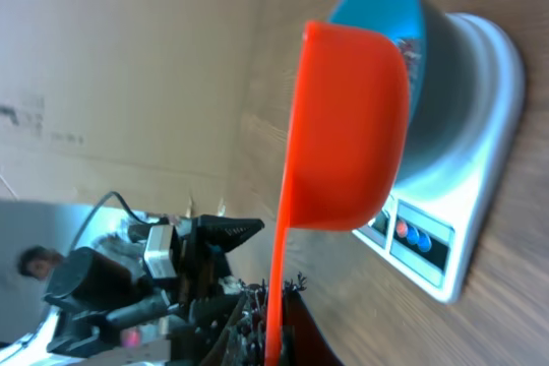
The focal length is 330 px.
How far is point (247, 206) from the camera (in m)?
0.855
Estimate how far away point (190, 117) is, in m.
0.966
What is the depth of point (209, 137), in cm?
101.4
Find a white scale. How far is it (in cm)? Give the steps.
Position in the image: (421, 234)
Edge pixels: (402, 272), (505, 33)
Size in the image = √((505 - 402)² + (272 - 33)²) = 260 px
True size ≈ 20.3 cm
Depth = focal length · true size / size in the image = 330 · 20.3 / 260 = 25.8 cm
